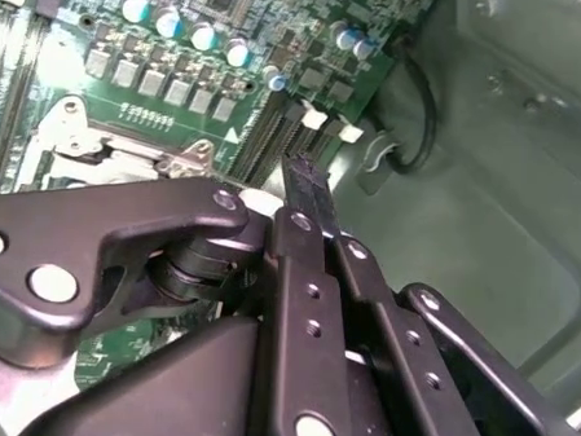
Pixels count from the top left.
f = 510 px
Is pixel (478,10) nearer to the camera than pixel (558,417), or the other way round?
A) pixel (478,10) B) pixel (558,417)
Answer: B
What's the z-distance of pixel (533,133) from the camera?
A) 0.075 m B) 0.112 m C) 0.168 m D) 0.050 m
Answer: C
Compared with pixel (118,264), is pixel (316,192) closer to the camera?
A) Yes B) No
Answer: B
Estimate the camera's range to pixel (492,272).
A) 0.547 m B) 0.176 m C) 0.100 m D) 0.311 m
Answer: B
